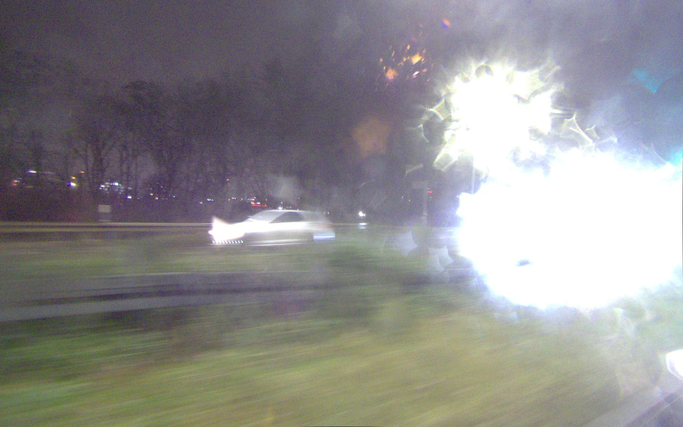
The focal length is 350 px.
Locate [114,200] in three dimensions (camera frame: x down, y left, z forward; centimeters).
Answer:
(-64, 951, 1450)

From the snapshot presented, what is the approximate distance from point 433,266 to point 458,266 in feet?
1.95

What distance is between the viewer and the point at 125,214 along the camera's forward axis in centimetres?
1437

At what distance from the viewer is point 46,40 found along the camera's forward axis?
148cm

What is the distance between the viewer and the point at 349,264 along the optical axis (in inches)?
158

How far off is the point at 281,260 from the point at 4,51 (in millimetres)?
2804

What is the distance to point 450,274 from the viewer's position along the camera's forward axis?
476cm

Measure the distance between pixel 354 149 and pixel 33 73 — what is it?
73.6 ft

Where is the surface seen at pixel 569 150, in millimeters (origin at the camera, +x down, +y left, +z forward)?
(-6537, -23415, 36330)

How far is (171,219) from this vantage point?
1536 centimetres

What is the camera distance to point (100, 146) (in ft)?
144

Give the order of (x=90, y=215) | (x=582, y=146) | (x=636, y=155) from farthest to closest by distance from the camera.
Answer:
(x=582, y=146), (x=636, y=155), (x=90, y=215)

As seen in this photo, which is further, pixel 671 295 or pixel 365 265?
pixel 671 295

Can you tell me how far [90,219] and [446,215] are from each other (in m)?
24.5

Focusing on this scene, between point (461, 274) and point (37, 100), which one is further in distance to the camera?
point (461, 274)

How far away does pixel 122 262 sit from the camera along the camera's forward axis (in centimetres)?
312

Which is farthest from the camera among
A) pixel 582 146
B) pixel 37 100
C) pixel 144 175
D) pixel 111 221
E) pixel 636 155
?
pixel 582 146

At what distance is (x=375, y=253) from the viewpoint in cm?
415

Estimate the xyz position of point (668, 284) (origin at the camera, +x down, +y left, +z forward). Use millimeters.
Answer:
(1394, -6886, 7425)

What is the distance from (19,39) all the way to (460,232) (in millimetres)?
23529

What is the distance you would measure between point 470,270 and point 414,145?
22160 millimetres

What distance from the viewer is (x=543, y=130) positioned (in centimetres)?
636

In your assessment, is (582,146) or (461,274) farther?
(582,146)
